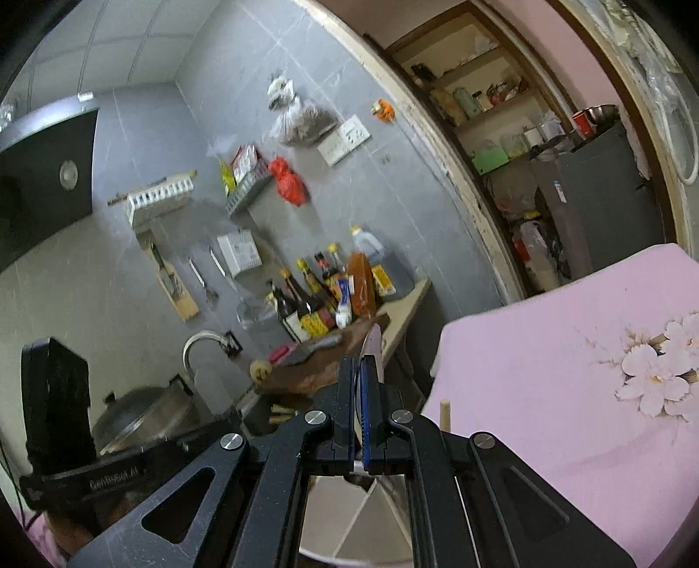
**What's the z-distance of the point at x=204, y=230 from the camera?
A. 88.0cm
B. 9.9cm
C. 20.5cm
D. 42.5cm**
A

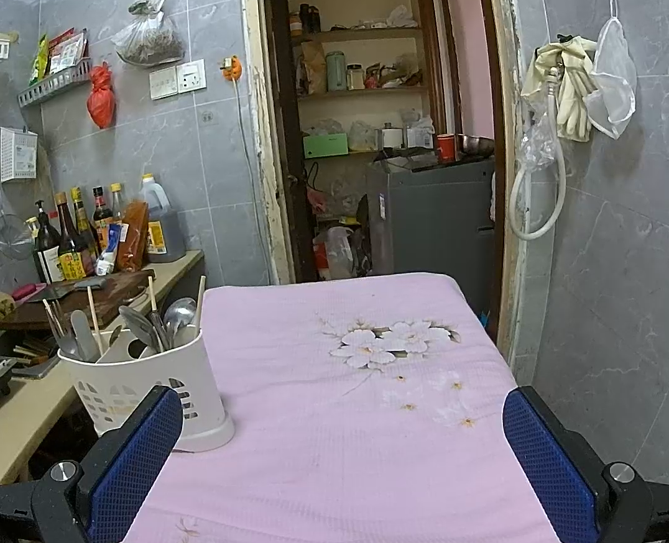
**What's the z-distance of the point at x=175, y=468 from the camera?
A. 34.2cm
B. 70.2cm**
A

